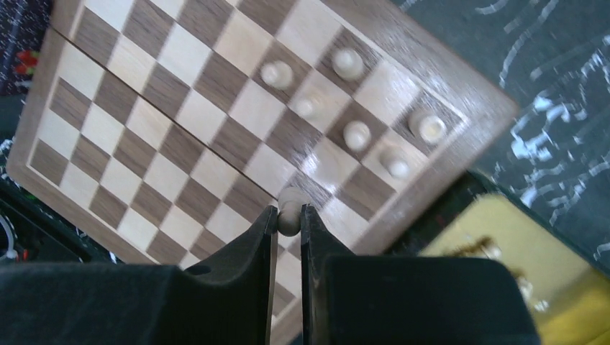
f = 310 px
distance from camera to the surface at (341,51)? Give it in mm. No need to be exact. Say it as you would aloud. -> one hundred eighty-eight millimetres
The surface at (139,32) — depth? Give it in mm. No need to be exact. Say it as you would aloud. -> two hundred nine millimetres
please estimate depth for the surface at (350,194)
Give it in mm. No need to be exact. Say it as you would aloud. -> two hundred fourteen millimetres
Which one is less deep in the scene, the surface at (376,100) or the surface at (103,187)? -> the surface at (376,100)
